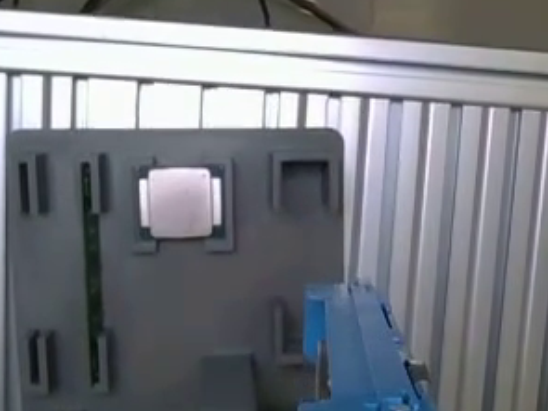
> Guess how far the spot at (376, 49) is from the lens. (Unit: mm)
464 millimetres
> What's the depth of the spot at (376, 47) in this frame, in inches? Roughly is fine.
18 inches
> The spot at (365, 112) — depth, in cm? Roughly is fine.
47 centimetres
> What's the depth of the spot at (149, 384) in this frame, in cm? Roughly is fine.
47 centimetres
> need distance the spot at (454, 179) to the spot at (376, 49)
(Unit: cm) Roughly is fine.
10 centimetres
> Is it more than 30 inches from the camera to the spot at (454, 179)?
nope
